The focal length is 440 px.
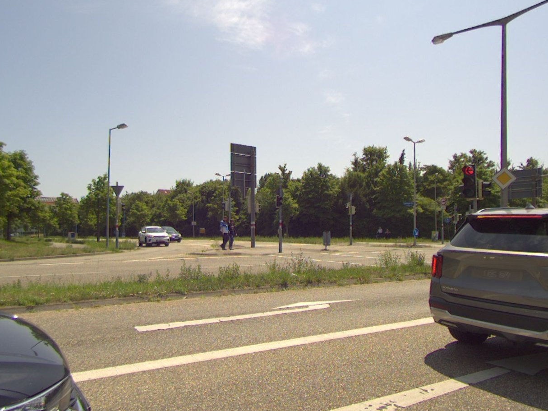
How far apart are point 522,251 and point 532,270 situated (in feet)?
0.63

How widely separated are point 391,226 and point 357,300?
53013mm

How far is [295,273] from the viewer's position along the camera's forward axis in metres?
11.0

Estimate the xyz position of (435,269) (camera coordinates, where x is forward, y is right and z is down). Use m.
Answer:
(5.39, 1.85, 0.72)

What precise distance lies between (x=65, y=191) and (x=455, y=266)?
52.4 meters

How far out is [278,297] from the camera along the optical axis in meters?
8.69

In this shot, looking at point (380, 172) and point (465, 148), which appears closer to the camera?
point (380, 172)

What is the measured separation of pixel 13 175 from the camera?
1155 inches

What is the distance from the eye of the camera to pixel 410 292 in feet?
31.8

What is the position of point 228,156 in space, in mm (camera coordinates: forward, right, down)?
(29353, -3053, -3095)

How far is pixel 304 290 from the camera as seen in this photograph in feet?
31.3

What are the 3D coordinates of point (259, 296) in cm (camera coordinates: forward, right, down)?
(876, -30, 172)

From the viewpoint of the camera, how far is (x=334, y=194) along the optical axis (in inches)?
2511

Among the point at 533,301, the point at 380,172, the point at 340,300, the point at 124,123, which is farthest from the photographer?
the point at 380,172

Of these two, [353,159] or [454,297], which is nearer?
[454,297]

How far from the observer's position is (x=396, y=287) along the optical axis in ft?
34.7

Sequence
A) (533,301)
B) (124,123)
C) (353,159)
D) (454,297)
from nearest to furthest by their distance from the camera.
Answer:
(533,301) < (454,297) < (124,123) < (353,159)

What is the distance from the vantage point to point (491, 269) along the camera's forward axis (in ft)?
15.8

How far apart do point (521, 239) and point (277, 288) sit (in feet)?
18.5

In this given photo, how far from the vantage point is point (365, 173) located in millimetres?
64322

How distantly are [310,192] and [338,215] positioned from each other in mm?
4926

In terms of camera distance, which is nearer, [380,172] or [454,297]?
[454,297]

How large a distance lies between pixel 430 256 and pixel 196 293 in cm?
467
